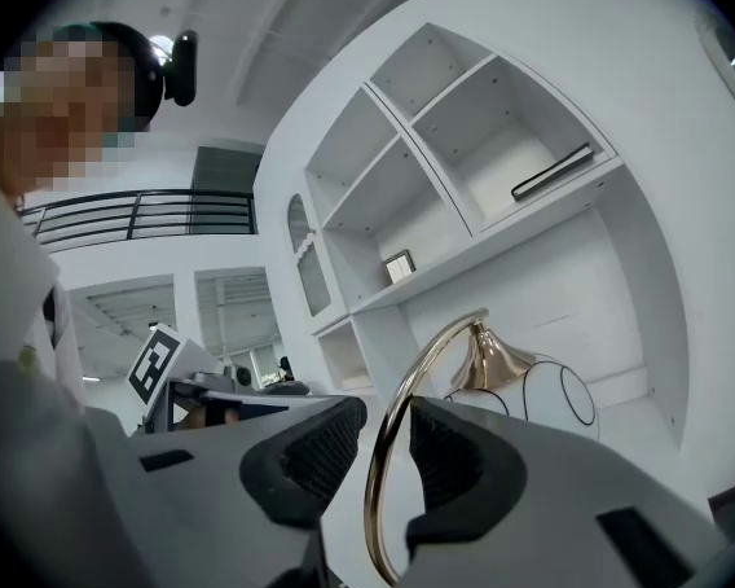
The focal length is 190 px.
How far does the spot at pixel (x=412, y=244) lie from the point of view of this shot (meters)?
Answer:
0.681 meters
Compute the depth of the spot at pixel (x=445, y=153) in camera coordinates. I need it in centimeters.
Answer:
46.4 centimeters
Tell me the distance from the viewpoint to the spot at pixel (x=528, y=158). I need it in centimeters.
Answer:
36.3 centimeters
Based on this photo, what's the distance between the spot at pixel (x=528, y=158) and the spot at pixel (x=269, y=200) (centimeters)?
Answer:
223.0 centimeters
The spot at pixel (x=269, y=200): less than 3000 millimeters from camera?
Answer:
yes
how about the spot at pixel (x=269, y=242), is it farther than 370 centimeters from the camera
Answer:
no
